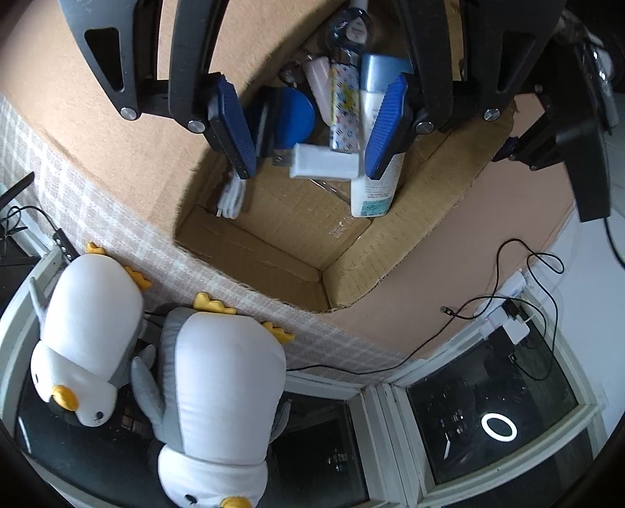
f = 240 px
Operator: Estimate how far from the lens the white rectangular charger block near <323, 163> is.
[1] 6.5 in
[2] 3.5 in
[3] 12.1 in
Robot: [1] 6.5 in
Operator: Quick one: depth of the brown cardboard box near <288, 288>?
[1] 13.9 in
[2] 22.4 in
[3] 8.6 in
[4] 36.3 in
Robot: [3] 8.6 in
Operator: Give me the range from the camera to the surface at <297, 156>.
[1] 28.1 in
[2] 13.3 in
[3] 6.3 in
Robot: [3] 6.3 in
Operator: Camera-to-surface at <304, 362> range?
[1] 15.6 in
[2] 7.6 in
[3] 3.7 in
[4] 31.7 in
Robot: [1] 15.6 in
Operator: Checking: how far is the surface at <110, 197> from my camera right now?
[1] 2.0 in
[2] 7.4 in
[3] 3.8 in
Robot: [2] 7.4 in
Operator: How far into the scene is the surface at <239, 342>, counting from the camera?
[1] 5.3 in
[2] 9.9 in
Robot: [2] 9.9 in
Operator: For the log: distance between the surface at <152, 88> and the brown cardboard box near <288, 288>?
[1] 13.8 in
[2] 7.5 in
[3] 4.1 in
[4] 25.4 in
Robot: [2] 7.5 in
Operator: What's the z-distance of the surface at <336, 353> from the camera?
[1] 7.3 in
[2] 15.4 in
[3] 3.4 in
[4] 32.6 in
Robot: [2] 15.4 in
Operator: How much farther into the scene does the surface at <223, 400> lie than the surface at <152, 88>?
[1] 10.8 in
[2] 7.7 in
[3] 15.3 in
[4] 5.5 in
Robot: [4] 5.5 in
